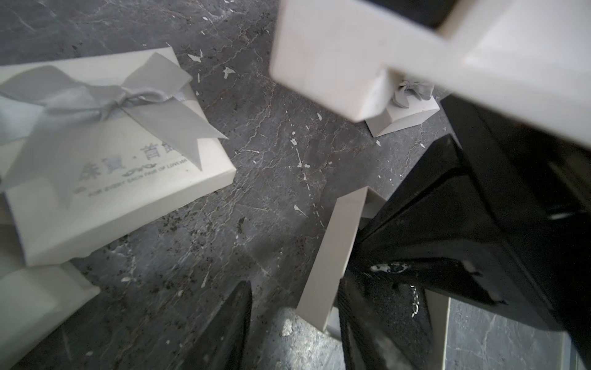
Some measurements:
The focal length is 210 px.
The flat bowed box at x=111, y=191 appears at a camera distance of 3.1 inches.
The range from the camera to the point at x=364, y=330 is 2.6 inches.
From the flat bowed box at x=111, y=191 to the point at x=170, y=17 it is 5.9 inches.
Taking the point at x=344, y=316 as the reference, the point at x=251, y=38 is farther away by 3.9 inches.
In this image, the depth of the point at x=184, y=181 is roughly 3.6 inches.
Straight-line distance, the point at x=251, y=38 to the point at x=95, y=187: 6.5 inches.
The estimated depth of the point at x=95, y=187 from the camera is 3.1 inches.
Looking through the camera, the point at x=170, y=17 is about 6.4 inches away.
